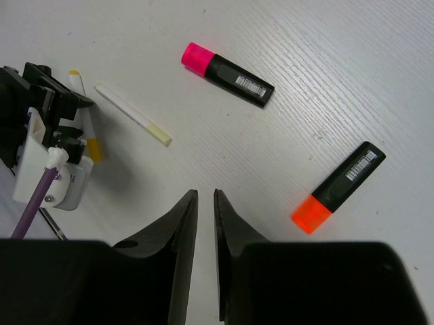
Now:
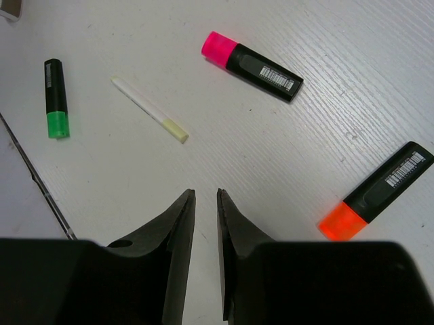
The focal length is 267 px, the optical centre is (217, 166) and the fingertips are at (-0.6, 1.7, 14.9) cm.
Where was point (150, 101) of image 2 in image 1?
[134, 107]
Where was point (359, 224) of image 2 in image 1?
[325, 214]
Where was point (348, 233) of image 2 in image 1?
[316, 222]
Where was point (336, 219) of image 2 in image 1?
[306, 210]
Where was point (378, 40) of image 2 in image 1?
[338, 52]
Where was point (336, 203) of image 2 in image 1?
[306, 196]
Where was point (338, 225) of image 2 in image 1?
[308, 216]
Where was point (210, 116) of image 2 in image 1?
[191, 120]
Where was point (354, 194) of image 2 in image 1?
[320, 188]
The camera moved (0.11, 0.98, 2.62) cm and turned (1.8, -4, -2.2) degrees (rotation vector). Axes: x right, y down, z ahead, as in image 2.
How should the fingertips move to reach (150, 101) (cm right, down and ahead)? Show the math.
In image 1: (134, 107)
Lens distortion: small
Without the rotation = (134, 107) rotated by (-1.8, 4, 2.2) degrees = (157, 114)
Parallax in y = 114 - 101 = 13 px
Pixels from centre = 114 - 166 = -52 px
Depth = (focal length × move down - pixels from centre × move ahead) / parallax = (267 × 0.98 - (-52) × 2.62) / 13 = (261.66 - (-136.24)) / 13 = 397.9 / 13 = 30.6 cm
Right of the camera = (x - centre x) × depth / focal length = (150 - 217) × 30.6 / 267 = -7.7 cm
Down from the camera = (y - centre y) × depth / focal length = (101 - 166) × 30.6 / 267 = -7.4 cm
From the fingertips = (right, down, depth) - fingertips = (-7.7, -7.4, 30.6) - (-0.6, 1.7, 14.9) = (-7.1, -9.1, 15.7) cm
Would the fingertips close on that exact spot? no
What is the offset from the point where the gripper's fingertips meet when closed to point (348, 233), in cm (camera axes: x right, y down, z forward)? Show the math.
In image 1: (316, 222)
Lens distortion: small
Without the rotation = (316, 222) rotated by (-1.8, 4, 2.2) degrees = (336, 237)
Parallax in x = 336 - 348 = -12 px
Pixels from centre = 336 - 217 = 119 px
Depth = (focal length × move right - pixels from centre × move ahead) / parallax = (267 × 0.11 - 119 × 2.62) / (-12) = (29.37 - 311.78) / (-12) = -282.41 / (-12) = 23.5 cm
Right of the camera ≈ 11.8 cm
Down from the camera ≈ 6.0 cm
From the fingertips = (right, down, depth) - fingertips = (11.8, 6.0, 23.5) - (-0.6, 1.7, 14.9) = (12.4, 4.3, 8.6) cm
Would the fingertips close on that exact spot? no
